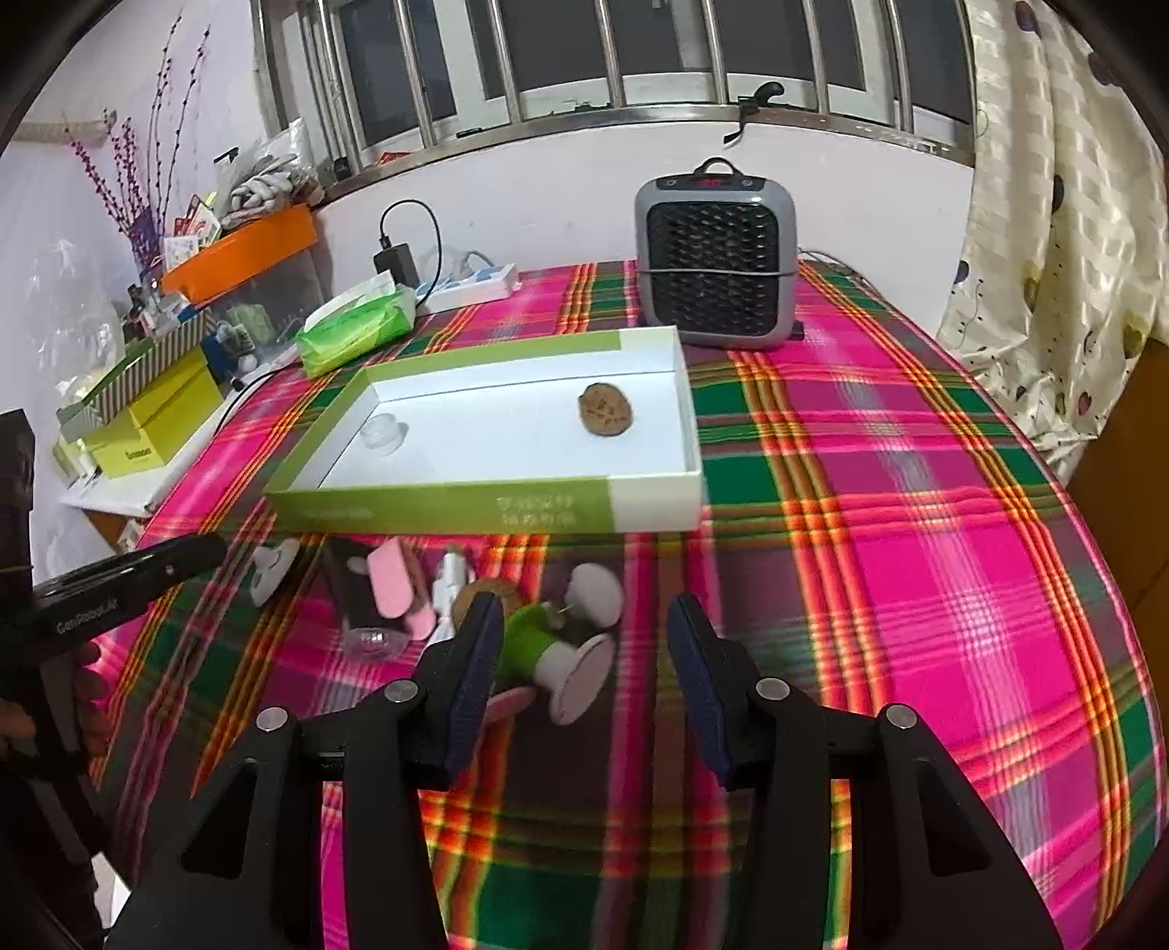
The walnut is approximately 3.0 centimeters in width.
The camera is separated from the grey heater by 27.4 centimeters.
In the comparison between the walnut and the green spool, the closer to the camera is the green spool.
